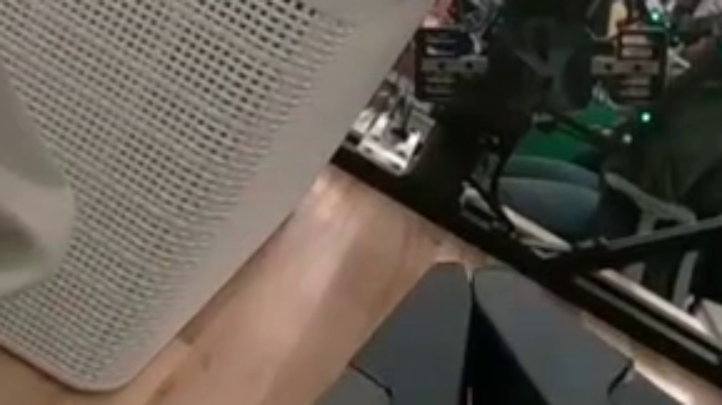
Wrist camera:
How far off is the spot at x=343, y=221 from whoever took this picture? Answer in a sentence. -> The spot at x=343, y=221 has a depth from the camera of 0.651 metres.
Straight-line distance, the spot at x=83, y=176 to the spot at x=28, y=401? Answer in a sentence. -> The spot at x=83, y=176 and the spot at x=28, y=401 sit about 0.094 metres from each other.
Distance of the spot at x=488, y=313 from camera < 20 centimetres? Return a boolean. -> true
